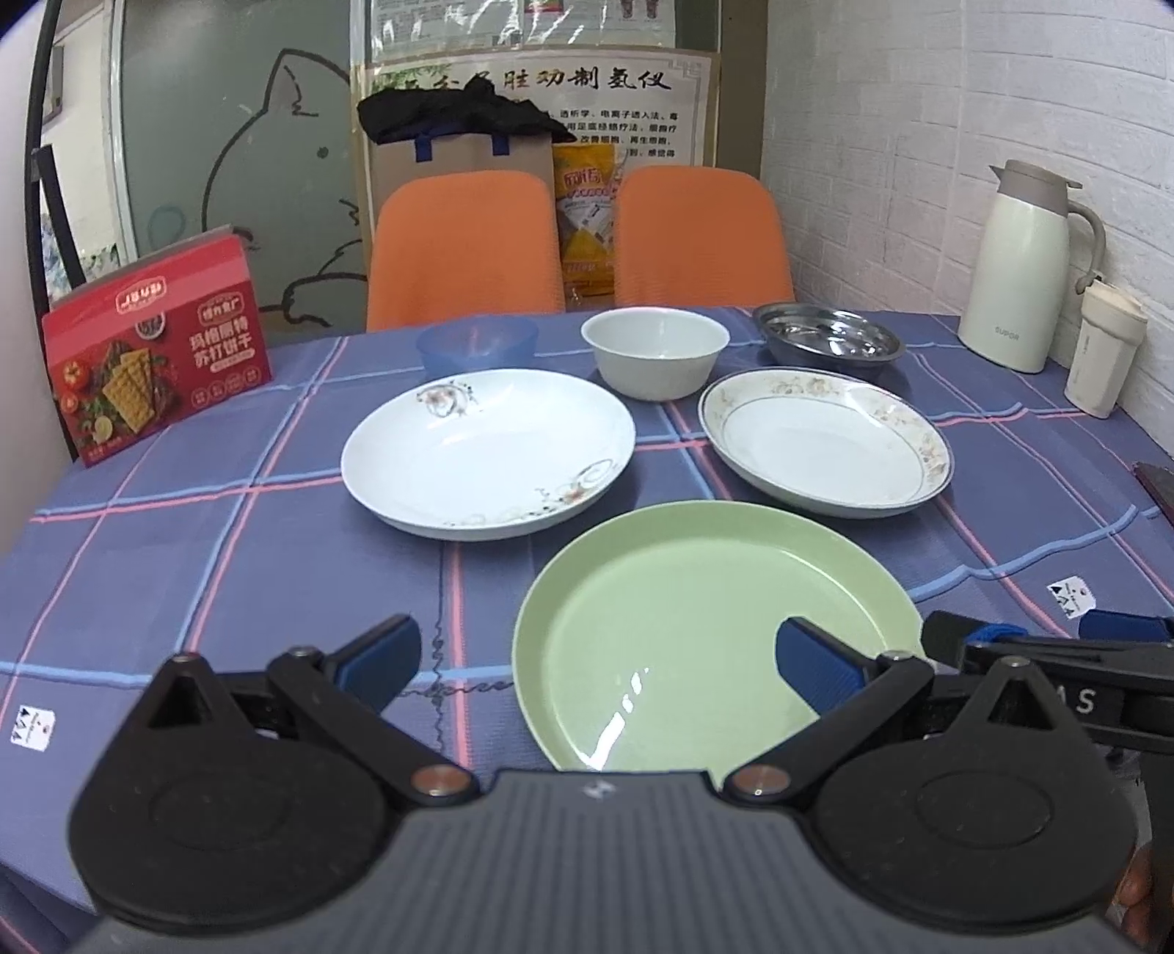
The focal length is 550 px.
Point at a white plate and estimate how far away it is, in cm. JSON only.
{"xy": [487, 456], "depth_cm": 35.6}
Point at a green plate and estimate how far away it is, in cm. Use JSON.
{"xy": [715, 635], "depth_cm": 24.1}
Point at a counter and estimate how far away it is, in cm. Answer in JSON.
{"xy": [219, 557], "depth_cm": 27.2}
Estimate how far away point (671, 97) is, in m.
1.181
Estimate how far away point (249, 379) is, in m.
0.453
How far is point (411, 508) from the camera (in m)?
0.304
